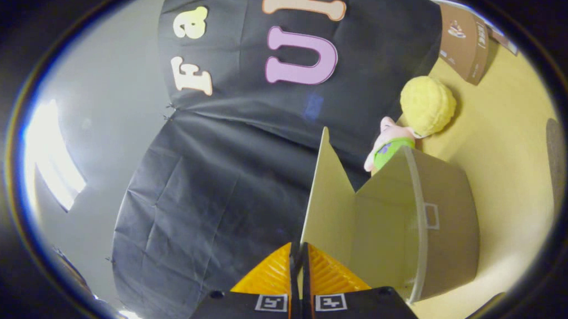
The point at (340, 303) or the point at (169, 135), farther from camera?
The point at (169, 135).
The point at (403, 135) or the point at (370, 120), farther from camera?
The point at (370, 120).
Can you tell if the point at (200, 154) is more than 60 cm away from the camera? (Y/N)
Y.
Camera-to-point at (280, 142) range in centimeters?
About 97.9 cm.
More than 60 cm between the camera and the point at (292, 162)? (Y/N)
Y.
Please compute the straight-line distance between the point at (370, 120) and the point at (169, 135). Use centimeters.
About 124.2 cm.
